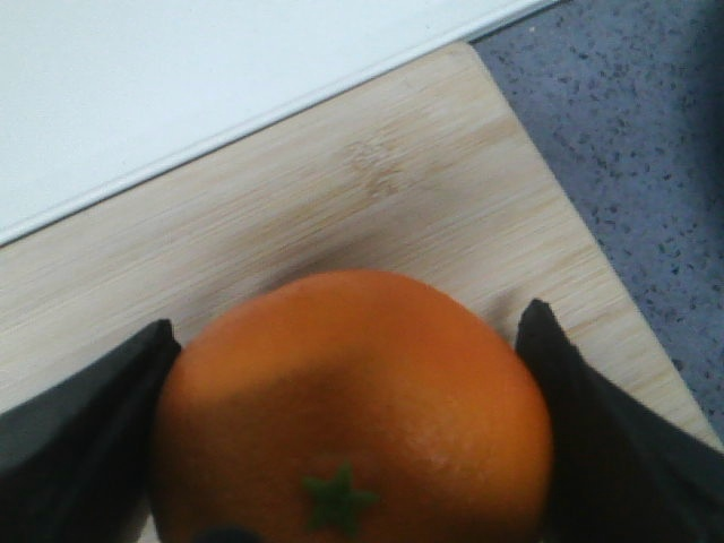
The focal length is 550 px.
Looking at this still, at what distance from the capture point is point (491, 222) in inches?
6.01

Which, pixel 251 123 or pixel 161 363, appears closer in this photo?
pixel 161 363

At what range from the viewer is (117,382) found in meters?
0.085

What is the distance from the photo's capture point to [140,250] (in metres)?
0.149

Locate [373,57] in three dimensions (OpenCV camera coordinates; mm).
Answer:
(3, -58, 171)

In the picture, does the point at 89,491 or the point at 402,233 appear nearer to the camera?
the point at 89,491

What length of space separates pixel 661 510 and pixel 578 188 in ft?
0.370

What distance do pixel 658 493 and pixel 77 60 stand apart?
18.9 centimetres

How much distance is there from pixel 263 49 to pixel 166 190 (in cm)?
5.7

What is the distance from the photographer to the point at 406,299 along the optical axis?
0.093m

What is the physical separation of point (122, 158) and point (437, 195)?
93 millimetres

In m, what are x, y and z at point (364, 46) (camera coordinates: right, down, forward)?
(0.001, -0.063, 0.176)

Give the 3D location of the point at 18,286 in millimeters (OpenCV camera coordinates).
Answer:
(-89, 10, 145)

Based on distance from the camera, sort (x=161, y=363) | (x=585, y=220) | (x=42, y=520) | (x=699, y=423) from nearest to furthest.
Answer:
1. (x=42, y=520)
2. (x=161, y=363)
3. (x=699, y=423)
4. (x=585, y=220)

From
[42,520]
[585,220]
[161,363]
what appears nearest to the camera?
[42,520]

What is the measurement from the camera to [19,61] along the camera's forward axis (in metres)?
0.176

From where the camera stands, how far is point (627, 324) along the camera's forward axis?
14.5cm

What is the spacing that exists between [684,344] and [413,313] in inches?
4.16

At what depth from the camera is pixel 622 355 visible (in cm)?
14.4

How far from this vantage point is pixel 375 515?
0.075 m

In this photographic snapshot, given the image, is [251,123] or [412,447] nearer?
[412,447]

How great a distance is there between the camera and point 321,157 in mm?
156

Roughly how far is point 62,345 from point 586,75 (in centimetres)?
16.9
